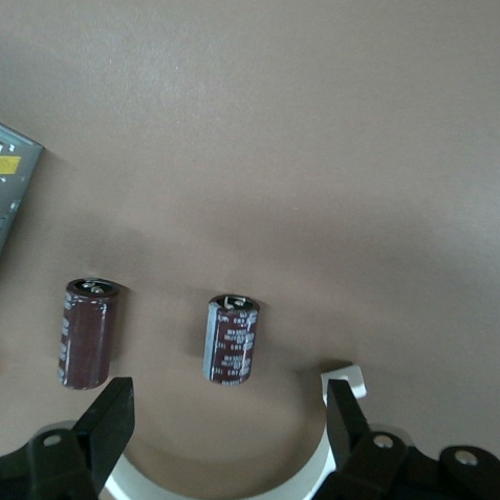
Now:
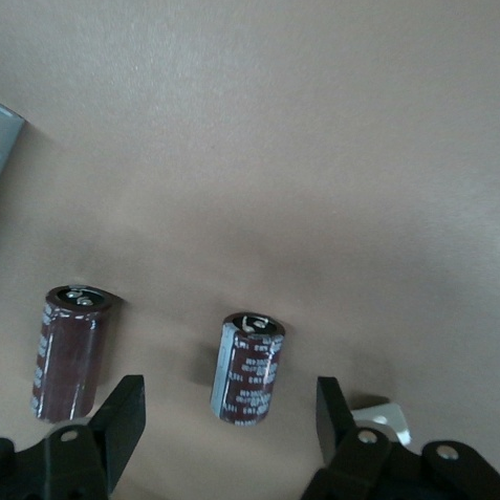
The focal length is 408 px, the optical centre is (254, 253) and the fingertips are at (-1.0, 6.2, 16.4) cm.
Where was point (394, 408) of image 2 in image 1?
[355, 369]
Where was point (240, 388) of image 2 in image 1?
[224, 354]
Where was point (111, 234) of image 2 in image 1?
[116, 235]
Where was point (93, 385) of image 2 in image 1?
[107, 357]
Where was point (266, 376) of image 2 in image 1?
[245, 344]
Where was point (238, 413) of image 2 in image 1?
[224, 375]
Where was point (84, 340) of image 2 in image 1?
[98, 320]
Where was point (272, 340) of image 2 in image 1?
[247, 314]
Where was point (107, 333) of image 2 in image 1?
[116, 314]
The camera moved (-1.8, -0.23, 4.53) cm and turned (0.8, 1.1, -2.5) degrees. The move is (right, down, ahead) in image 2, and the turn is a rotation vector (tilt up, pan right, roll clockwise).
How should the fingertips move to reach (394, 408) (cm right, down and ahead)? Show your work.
Same point in image 1: (355, 369)
Lens distortion: small
With the camera's turn undone = (355, 369) rotated by (-0.8, -1.1, 2.5) degrees = (342, 379)
Parallax in x = 342 - 394 = -52 px
Pixels from centre = 342 - 254 = 88 px
Depth = (focal length * move right - pixels from centre * move ahead) / parallax = (408 * (-1.8) - 88 * 4.53) / (-52) = (-734.4 - 398.64) / (-52) = -1133.04 / (-52) = 21.8 cm
Right of the camera = (x - centre x) * depth / focal length = (394 - 254) * 21.8 / 408 = 7.5 cm
Down from the camera = (y - centre y) * depth / focal length = (408 - 253) * 21.8 / 408 = 8.3 cm
From the fingertips = (right, down, depth) - fingertips = (7.5, 8.3, 21.8) - (-1.0, 6.2, 16.4) = (8.5, 2.1, 5.4) cm
Between the fingers? no
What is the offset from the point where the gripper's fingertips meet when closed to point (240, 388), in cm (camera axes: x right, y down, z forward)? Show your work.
Same point in image 1: (224, 354)
Lens distortion: small
With the camera's turn undone = (224, 354) rotated by (-0.8, -1.1, 2.5) degrees = (211, 359)
Parallax in x = 211 - 240 = -29 px
Pixels from centre = 211 - 254 = -43 px
Depth = (focal length * move right - pixels from centre * move ahead) / parallax = (408 * (-1.8) - (-43) * 4.53) / (-29) = (-734.4 - (-194.79)) / (-29) = -539.61 / (-29) = 18.6 cm
Right of the camera = (x - centre x) * depth / focal length = (240 - 254) * 18.6 / 408 = -0.6 cm
Down from the camera = (y - centre y) * depth / focal length = (388 - 253) * 18.6 / 408 = 6.2 cm
From the fingertips = (right, down, depth) - fingertips = (-0.6, 6.2, 18.6) - (-1.0, 6.2, 16.4) = (0.4, 0.0, 2.2) cm
Between the fingers? no
